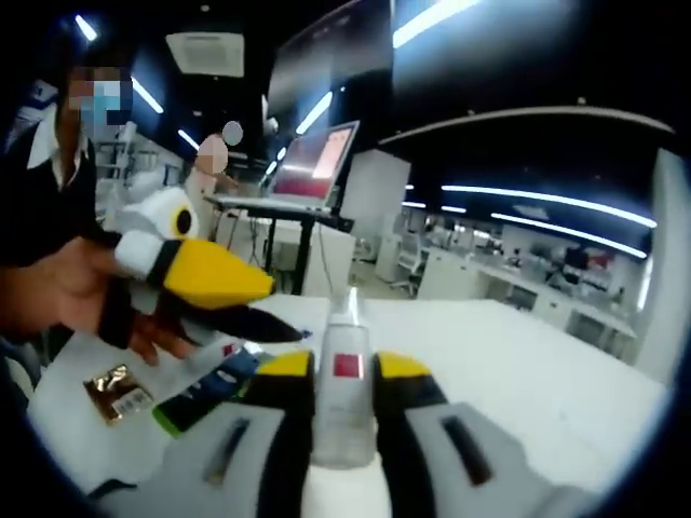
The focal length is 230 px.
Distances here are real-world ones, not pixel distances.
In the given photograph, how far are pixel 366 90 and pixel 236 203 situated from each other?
3.093 metres

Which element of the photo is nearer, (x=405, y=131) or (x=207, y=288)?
(x=207, y=288)

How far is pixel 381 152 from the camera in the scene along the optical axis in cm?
462.0

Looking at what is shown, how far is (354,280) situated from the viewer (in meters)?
3.512

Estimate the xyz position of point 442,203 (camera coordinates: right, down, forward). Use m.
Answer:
(2.529, -1.355, 5.386)

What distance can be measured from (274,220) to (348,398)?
147.1 cm

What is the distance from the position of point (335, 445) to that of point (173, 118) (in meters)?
5.781

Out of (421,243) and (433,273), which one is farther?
(421,243)

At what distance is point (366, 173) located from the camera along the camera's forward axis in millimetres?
4649

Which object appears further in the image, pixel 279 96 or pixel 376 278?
pixel 376 278

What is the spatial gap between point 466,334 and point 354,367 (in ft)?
1.409

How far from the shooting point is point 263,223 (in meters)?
1.667

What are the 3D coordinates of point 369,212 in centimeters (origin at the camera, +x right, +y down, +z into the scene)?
(53.9, -92.9, 475.0)

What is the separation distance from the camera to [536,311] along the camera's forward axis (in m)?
1.482

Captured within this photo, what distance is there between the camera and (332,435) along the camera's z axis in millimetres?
72

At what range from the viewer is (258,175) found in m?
5.315

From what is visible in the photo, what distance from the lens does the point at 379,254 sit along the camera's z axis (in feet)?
13.081
